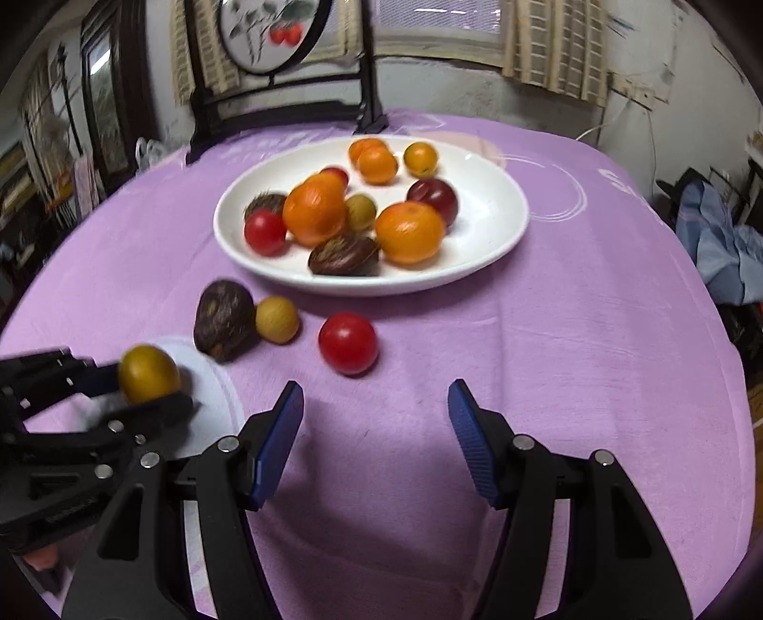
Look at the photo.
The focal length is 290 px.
Viewed upside down, would the red tomato located at (348,345) look higher in the photo than the dark fruit located at (433,192)?
yes
A point further along the ray from the dark fruit located at (433,192) past the small yellow fruit located at (276,319) lies on which side of the small yellow fruit located at (276,319), right or left?
left
Once the image is turned upside down by a half-turn rotation, is the small yellow fruit located at (276,319) on the left or right of the dark fruit located at (433,192)?
right
